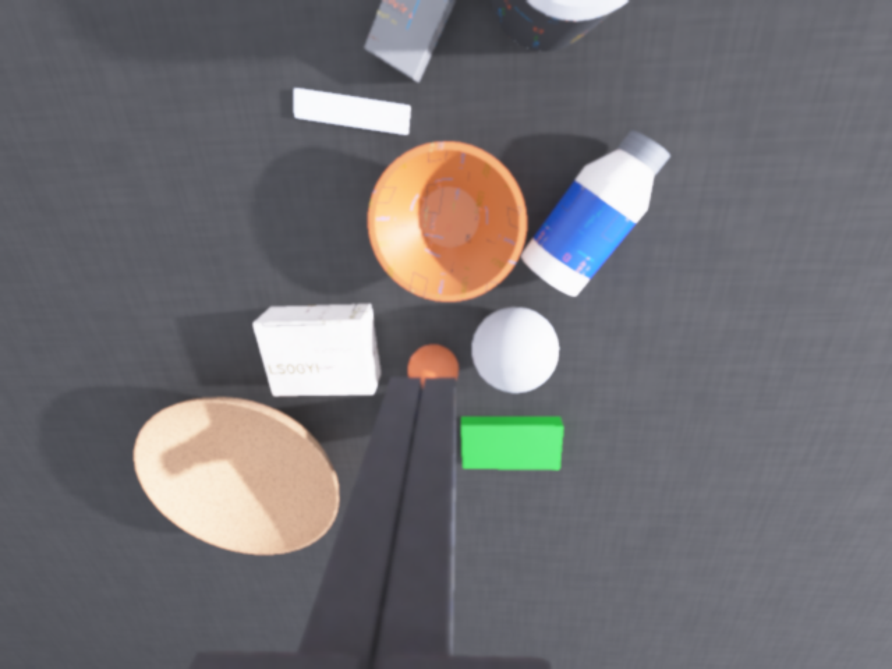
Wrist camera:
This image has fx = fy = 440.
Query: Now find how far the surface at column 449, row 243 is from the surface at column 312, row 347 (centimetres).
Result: 13.9
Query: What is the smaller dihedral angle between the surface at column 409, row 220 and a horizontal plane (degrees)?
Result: 49
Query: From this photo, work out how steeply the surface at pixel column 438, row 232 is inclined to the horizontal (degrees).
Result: 0
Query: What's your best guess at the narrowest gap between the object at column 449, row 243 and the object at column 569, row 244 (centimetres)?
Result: 0.9
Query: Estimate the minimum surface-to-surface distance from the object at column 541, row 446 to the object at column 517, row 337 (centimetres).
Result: 5.9
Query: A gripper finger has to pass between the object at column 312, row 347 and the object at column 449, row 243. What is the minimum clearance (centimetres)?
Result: 4.8
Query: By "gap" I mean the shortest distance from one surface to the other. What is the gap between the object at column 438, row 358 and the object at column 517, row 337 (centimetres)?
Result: 1.8
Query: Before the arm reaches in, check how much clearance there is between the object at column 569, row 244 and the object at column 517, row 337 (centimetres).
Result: 3.0
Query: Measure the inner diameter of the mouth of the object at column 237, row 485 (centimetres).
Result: 18.8
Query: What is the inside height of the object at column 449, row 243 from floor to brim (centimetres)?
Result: 3.3
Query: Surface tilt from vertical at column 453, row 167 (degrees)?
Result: 40
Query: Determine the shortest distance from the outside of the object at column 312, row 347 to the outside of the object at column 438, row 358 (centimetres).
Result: 3.1
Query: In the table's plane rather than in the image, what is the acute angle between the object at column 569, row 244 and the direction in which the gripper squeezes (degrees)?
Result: 57
